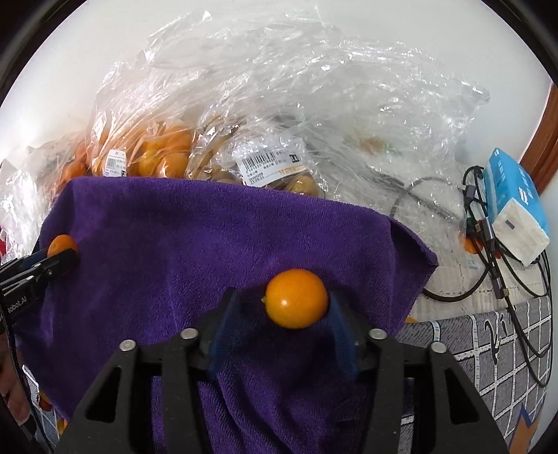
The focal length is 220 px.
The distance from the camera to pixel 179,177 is 17.6 cm.
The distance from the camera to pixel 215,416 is 8.6 cm.
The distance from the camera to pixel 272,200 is 12.9 cm.
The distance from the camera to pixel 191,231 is 15.0 cm.
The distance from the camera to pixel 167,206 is 14.7 cm.
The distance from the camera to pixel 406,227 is 12.9 cm.
